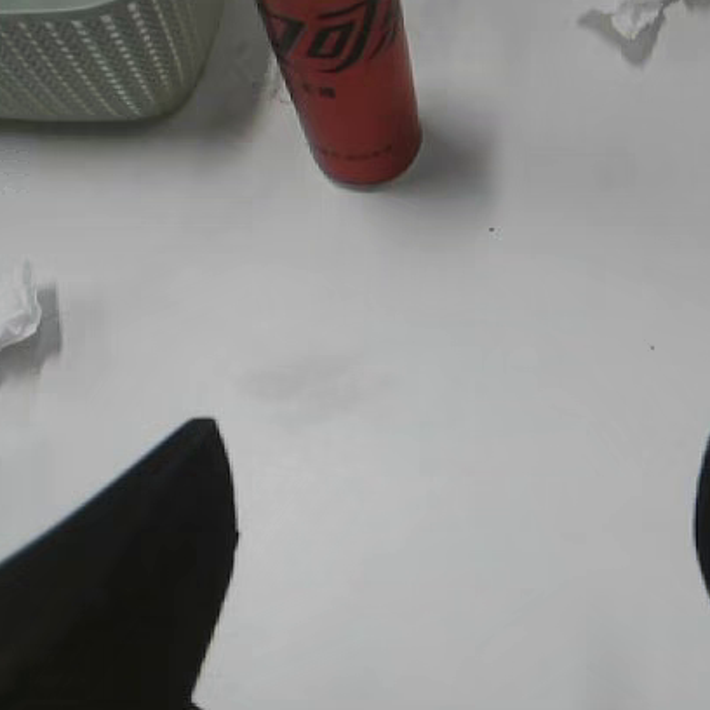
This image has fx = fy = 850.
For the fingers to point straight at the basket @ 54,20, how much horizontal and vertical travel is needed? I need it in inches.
6.6 inches left and 1.3 inches up to line up with the basket @ 54,20.

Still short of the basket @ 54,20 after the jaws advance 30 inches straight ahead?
nope

